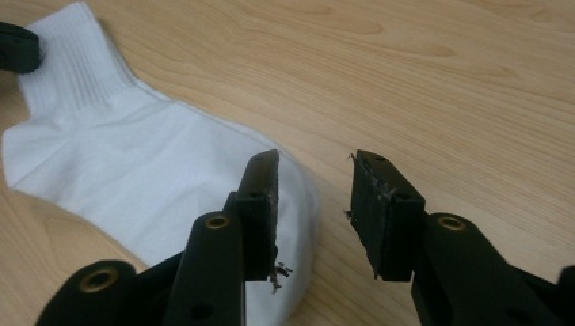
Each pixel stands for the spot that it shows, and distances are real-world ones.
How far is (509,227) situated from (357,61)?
0.128 meters

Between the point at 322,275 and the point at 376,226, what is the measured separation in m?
0.074

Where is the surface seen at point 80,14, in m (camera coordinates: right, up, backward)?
(-0.158, 0.113, -0.223)

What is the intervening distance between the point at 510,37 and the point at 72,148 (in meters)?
0.288

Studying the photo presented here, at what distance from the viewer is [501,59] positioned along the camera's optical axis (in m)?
0.186

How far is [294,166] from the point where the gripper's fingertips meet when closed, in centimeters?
5.2

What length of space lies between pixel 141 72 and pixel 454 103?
211 millimetres

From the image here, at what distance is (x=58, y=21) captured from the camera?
0.221 metres

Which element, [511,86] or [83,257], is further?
[511,86]

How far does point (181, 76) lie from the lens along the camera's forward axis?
0.207 meters

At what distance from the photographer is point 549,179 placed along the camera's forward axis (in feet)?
0.492

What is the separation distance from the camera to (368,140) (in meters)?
0.170

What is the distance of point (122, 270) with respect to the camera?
5.8 cm

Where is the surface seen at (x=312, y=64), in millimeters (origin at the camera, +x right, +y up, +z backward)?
(17, 66, -200)

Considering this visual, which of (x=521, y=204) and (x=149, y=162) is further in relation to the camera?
(x=149, y=162)

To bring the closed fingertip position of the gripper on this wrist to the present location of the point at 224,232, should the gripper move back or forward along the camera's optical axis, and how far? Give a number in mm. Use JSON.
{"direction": "back", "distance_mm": 46}

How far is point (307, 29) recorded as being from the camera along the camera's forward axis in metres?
0.215

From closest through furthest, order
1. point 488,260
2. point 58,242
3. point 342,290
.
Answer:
point 488,260
point 342,290
point 58,242

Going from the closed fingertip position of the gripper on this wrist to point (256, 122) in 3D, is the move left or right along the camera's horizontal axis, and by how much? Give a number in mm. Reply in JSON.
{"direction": "left", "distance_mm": 27}

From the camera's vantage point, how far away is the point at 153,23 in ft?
0.773

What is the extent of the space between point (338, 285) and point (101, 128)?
0.550 feet

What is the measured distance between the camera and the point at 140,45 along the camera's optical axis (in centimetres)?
22.6

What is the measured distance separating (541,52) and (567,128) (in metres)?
0.057

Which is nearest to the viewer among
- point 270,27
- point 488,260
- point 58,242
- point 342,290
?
point 488,260

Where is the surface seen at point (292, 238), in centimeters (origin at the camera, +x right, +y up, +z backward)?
(0.2, -3.4, -13.3)

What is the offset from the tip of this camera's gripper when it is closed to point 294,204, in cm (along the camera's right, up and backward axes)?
(-0.5, -1.3, -2.7)
